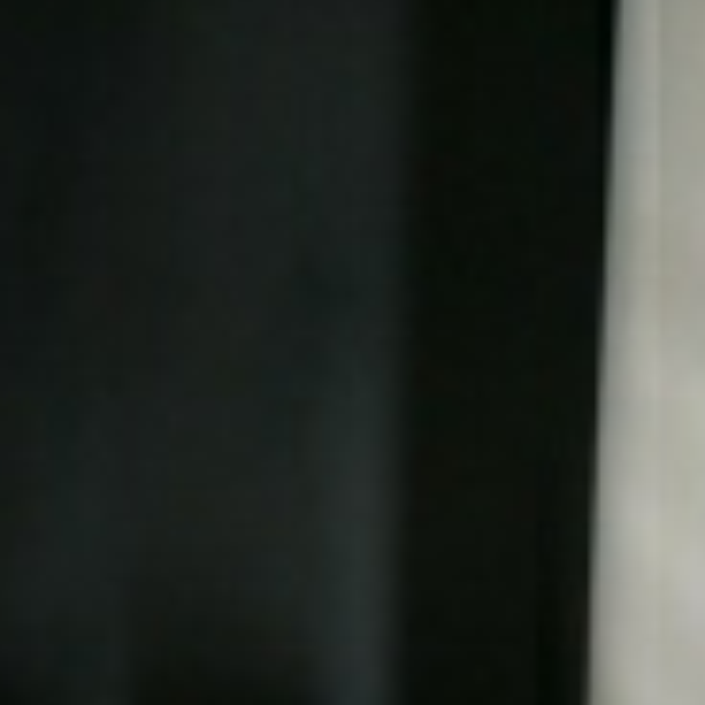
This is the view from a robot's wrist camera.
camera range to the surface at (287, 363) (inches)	5.3
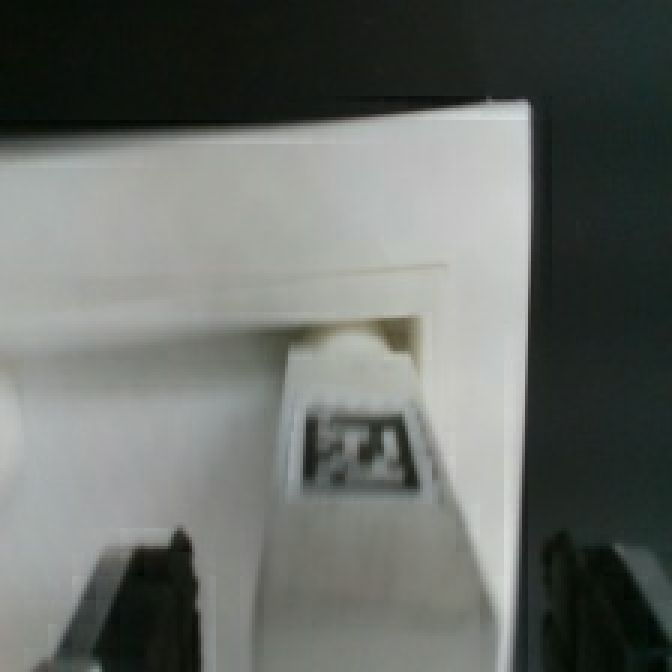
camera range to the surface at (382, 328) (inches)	4.8
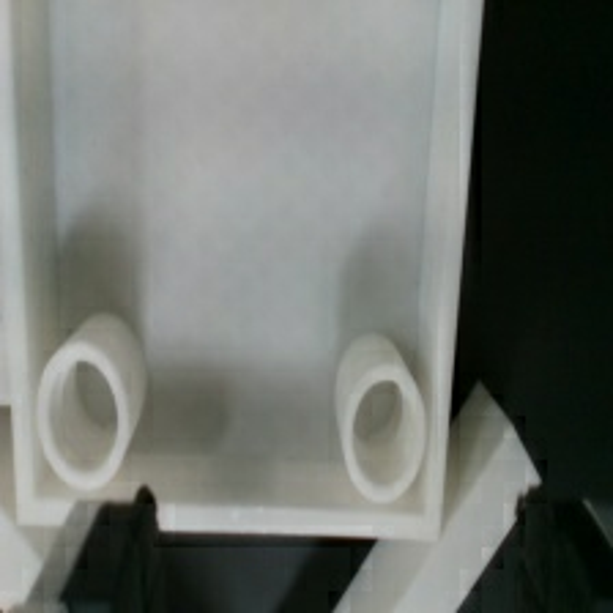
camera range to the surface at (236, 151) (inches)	6.9
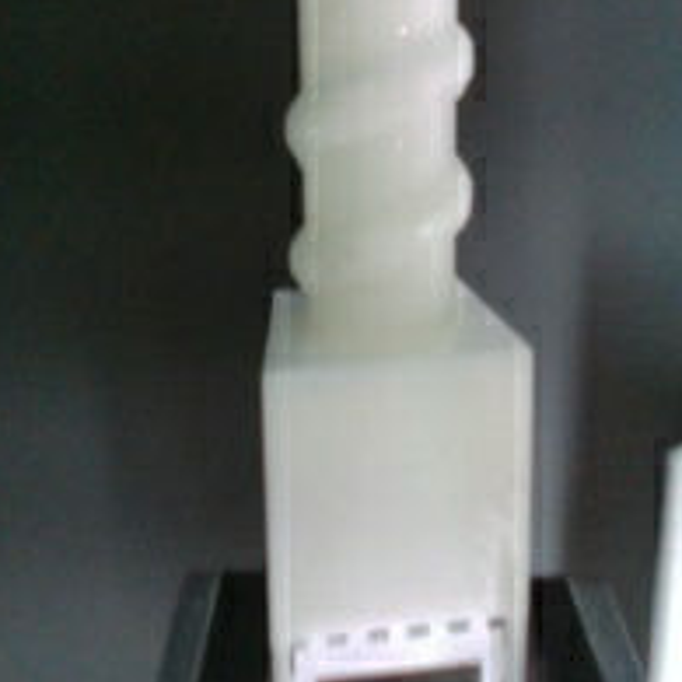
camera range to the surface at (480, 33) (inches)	4.3
